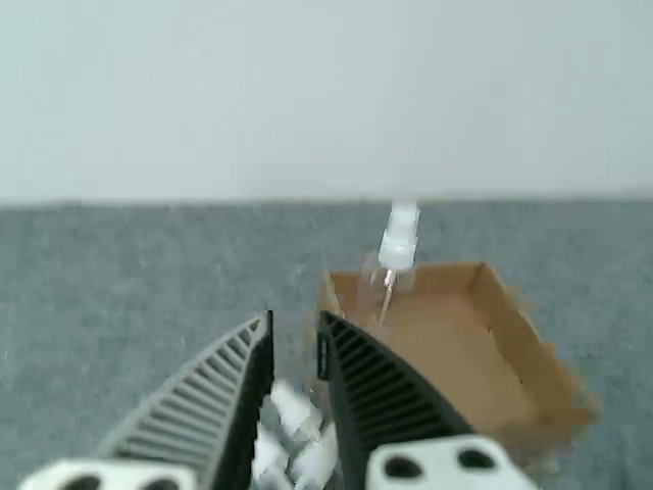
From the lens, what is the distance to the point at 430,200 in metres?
0.569

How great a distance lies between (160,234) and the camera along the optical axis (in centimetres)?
44.4

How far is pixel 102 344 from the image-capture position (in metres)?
0.351

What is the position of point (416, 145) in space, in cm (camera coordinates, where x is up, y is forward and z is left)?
(11.6, 51.8, -10.3)

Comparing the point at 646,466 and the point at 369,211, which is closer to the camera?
the point at 646,466

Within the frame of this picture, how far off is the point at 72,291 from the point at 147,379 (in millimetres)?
111

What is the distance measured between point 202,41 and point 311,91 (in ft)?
0.360

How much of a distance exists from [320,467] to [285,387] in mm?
65

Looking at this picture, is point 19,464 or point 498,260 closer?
point 19,464

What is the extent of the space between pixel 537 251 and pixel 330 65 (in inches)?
11.94

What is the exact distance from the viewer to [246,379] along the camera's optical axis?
0.099 meters

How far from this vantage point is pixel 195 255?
43.0cm

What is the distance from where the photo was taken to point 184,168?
489 mm

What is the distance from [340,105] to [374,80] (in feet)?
0.138

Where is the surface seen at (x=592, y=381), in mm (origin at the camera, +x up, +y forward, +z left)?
(-114, 398, -230)

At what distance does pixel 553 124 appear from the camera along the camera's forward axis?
0.529 metres

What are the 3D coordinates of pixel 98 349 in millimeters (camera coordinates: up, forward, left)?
(-76, 347, 170)

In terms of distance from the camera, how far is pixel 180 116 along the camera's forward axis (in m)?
0.450

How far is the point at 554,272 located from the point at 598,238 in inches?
3.93

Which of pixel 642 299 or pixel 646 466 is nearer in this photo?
pixel 646 466

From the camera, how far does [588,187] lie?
611mm
